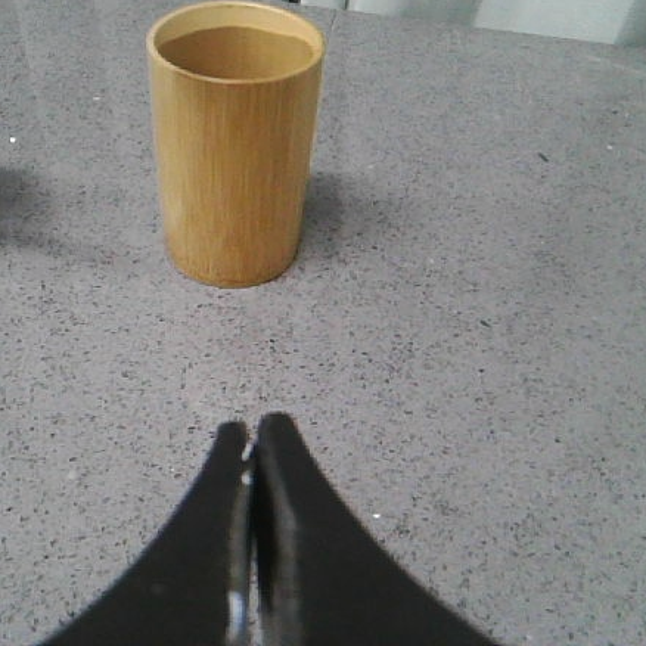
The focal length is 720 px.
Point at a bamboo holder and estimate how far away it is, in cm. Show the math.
Pixel: (233, 64)
Endpoints: (235, 2), (235, 286)
Span in pixels = 286 - 2 = 284 px
Physical span ≈ 14.5 cm
Distance = focal length * physical span / span in pixels = 720 * 14.5 / 284 = 36.8 cm
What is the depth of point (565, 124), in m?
0.54
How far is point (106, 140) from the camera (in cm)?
49.6
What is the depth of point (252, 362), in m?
0.37
